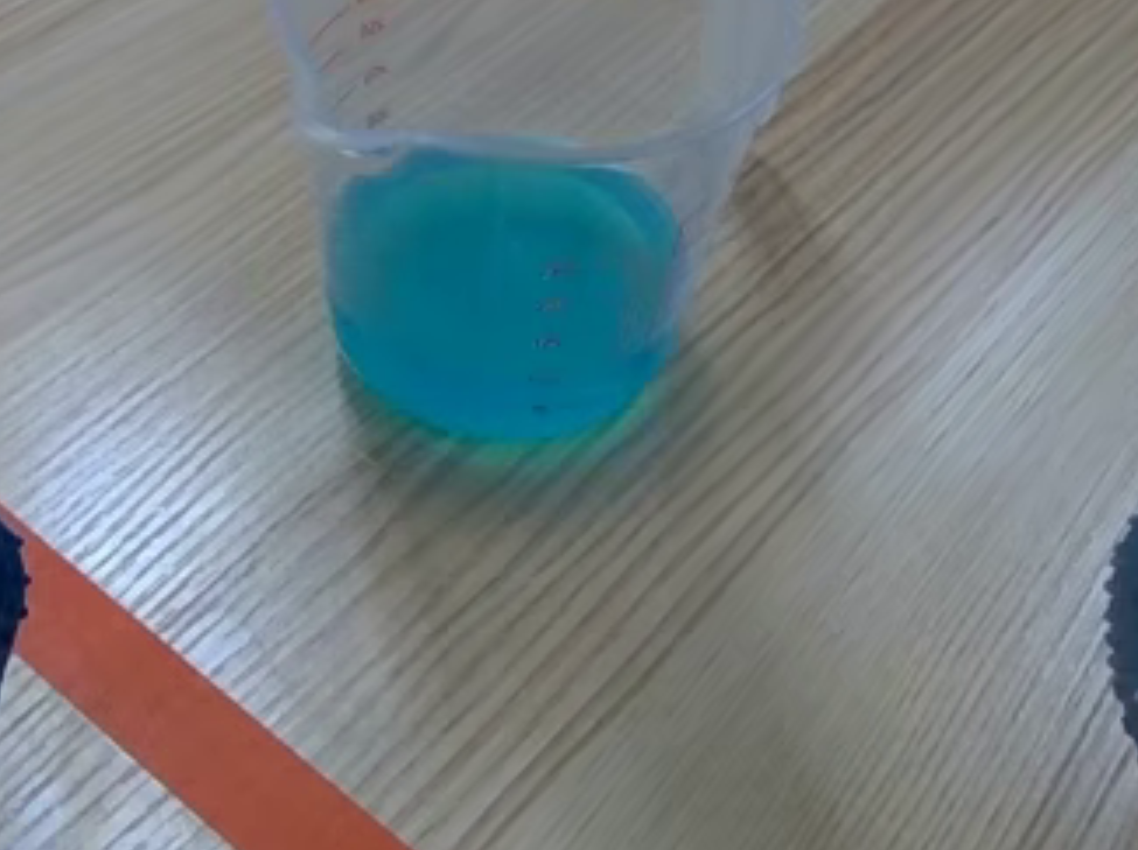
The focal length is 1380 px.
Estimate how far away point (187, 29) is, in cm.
37.5
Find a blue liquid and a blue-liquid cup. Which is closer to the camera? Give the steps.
Blue liquid: pixel (498, 288), depth ≈ 25.3 cm
Blue-liquid cup: pixel (544, 64), depth ≈ 30.6 cm
Comparison: 25.3 < 30.6
Closer to the camera: blue liquid
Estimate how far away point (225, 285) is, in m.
0.317
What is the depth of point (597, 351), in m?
0.270
